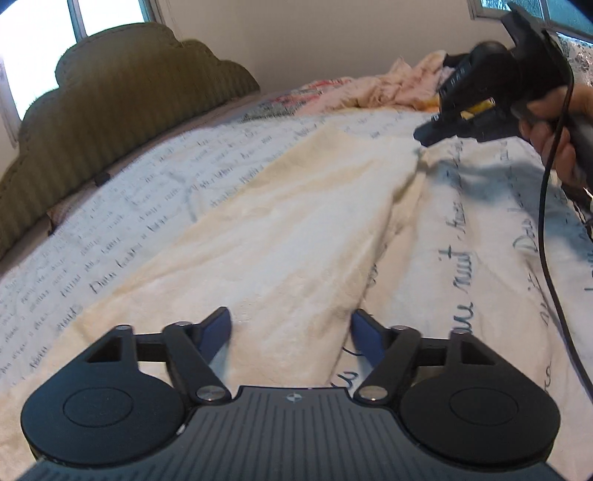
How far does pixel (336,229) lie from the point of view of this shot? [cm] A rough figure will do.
about 20 centimeters
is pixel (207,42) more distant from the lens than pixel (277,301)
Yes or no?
yes
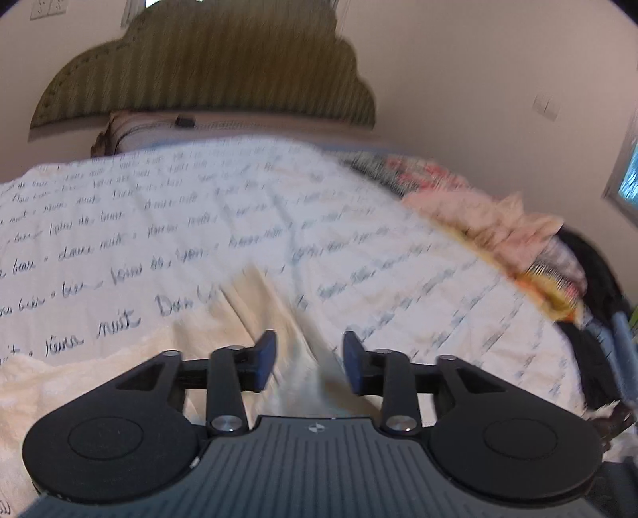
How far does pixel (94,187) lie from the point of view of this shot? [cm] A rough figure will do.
about 37 centimeters
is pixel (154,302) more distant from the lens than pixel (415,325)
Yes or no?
no
